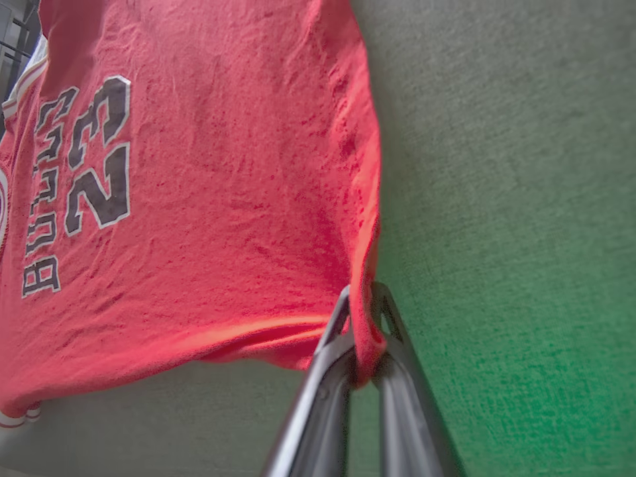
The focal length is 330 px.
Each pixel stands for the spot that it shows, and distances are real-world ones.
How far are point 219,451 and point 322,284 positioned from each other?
0.397 ft

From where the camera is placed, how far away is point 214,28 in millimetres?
187

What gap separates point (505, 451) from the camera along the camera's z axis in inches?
3.77

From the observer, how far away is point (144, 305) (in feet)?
0.601

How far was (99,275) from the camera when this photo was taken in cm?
20.9

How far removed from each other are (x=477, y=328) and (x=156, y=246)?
16.4cm

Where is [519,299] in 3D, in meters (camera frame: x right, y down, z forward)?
(0.065, 0.020, 0.097)

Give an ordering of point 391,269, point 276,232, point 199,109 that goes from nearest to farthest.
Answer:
point 391,269 → point 276,232 → point 199,109

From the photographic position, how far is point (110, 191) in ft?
0.713

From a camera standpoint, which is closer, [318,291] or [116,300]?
[318,291]

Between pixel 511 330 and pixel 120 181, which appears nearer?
pixel 511 330

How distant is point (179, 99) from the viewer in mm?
195

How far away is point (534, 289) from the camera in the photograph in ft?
0.311

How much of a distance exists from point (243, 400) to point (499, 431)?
122mm

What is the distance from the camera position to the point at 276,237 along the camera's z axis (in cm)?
14.9

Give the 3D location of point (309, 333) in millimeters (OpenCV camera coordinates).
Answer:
(-3, 38, 128)

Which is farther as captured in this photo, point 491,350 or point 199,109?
point 199,109

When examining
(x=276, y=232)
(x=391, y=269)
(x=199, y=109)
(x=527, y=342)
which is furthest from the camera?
(x=199, y=109)

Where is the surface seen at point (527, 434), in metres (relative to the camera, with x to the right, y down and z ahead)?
(0.067, 0.063, 0.092)

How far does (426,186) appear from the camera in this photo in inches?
4.67

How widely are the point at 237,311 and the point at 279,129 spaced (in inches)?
3.31

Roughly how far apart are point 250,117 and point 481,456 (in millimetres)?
171
